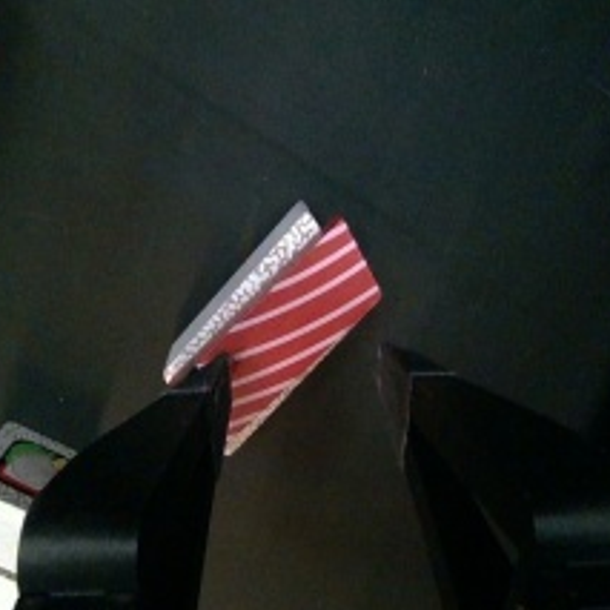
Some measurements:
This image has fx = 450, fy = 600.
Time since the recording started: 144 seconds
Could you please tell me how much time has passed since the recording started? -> 144 seconds have passed since the recording started.
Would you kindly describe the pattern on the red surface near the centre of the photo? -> It has pale, slightly curved stripes running across it.
In three-dimensional space, how far apart are pixel x=115, y=465 and pixel x=522, y=488, in cm? Round it. -> 7
Determine the distance from pixel x=150, y=256 to the salmon sushi at x=279, y=327. Use cm. Round it. -> 5
Give me the depth of the salmon sushi at x=279, y=327. Use cm. Round it. -> 15
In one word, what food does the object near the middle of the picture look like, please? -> Sushi
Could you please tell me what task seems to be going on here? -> The gripper appears to be positioned to pick up the toy-like piece of sushi on the dark surface.
